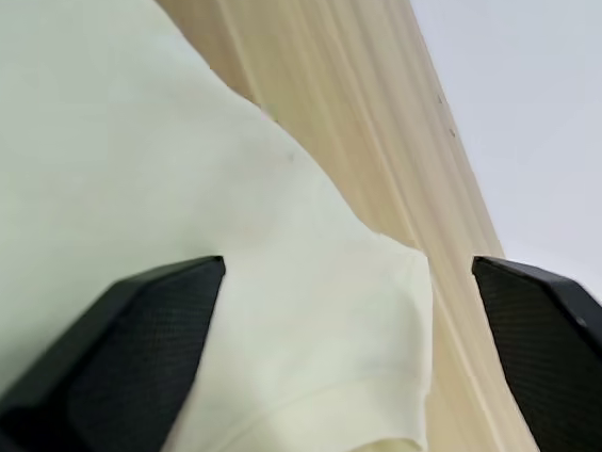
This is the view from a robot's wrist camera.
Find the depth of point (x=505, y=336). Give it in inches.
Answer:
Point (x=505, y=336) sits about 3.1 inches away.
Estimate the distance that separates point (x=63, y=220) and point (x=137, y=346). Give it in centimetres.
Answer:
Around 5.6 centimetres.
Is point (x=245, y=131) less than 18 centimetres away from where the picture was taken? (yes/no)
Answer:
Yes.
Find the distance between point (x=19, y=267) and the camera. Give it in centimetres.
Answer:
Close to 9.4 centimetres.
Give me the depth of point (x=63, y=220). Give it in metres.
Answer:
About 0.101 metres from the camera.
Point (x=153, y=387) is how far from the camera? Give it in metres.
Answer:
That's 0.075 metres.
